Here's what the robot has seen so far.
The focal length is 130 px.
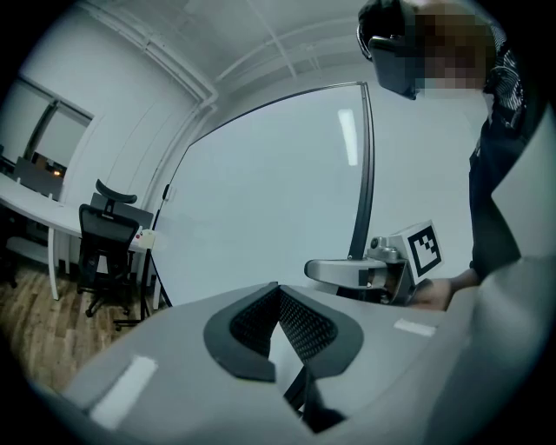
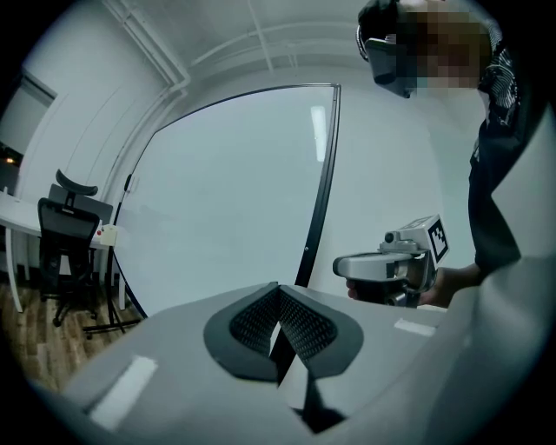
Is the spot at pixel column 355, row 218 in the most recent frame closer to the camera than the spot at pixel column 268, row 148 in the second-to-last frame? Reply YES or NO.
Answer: NO
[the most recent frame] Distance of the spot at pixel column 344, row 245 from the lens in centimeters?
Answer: 58.0
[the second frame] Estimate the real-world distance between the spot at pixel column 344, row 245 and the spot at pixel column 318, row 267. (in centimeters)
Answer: 16.3
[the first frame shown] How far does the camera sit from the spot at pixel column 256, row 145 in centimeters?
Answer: 35.4
